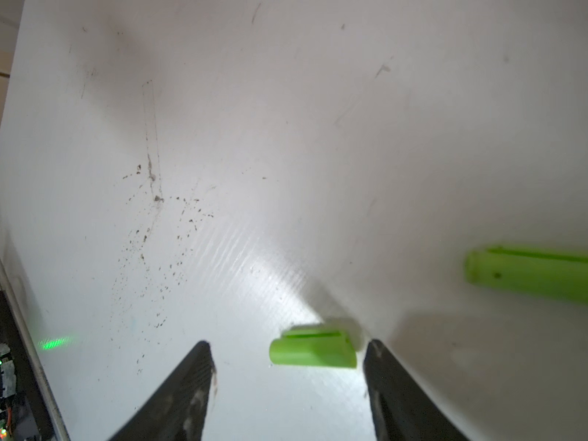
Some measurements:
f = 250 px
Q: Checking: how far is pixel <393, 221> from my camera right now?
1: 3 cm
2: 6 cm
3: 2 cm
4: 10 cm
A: 4
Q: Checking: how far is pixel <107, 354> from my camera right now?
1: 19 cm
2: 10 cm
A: 1
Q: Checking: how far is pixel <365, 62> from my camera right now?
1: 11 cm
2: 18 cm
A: 1
